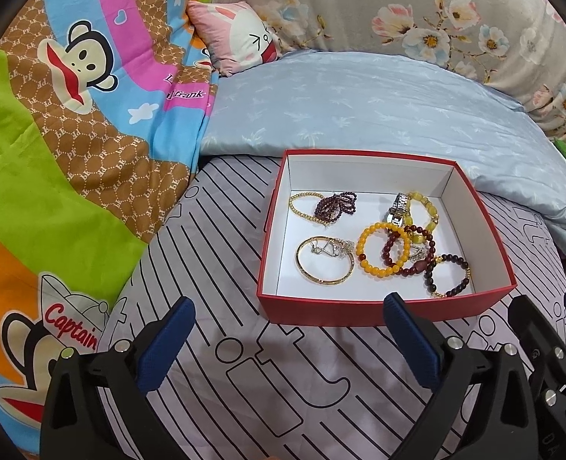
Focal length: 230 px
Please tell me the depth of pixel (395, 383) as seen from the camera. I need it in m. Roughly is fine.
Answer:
~0.15m
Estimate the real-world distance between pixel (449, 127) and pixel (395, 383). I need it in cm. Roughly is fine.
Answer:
~46cm
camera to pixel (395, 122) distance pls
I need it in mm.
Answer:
~352mm
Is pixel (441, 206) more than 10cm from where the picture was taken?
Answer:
yes
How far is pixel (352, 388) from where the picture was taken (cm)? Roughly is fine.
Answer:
~15cm
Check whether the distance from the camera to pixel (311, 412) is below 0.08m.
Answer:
no
